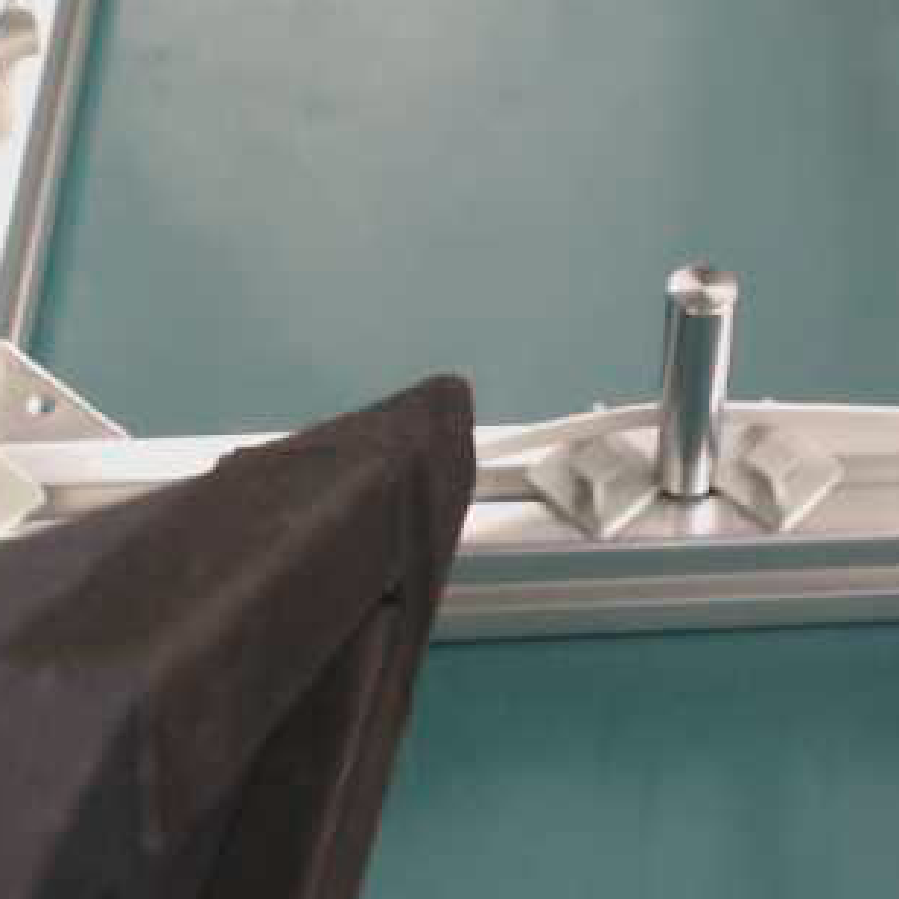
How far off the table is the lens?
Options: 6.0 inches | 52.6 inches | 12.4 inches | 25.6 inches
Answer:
12.4 inches
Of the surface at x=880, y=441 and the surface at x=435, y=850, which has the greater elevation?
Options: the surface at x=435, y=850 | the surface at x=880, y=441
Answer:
the surface at x=880, y=441
